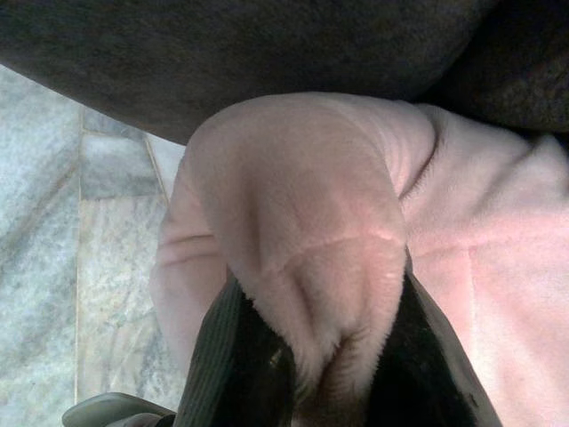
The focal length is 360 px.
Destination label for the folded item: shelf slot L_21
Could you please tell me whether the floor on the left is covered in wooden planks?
No, it has marble-like tiles.
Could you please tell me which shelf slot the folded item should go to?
The folded item should go to shelf slot L_21.
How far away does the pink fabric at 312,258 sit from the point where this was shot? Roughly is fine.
6 centimetres
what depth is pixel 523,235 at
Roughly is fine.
11 centimetres
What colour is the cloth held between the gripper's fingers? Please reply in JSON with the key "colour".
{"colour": "pink"}
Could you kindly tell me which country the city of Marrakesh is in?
Marrakesh is in Morocco.
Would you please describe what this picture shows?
A gripper with dark fingers is pinching a soft pink cloth beside a large dark brown surface, with pale, marble-like tiles visible on the left.
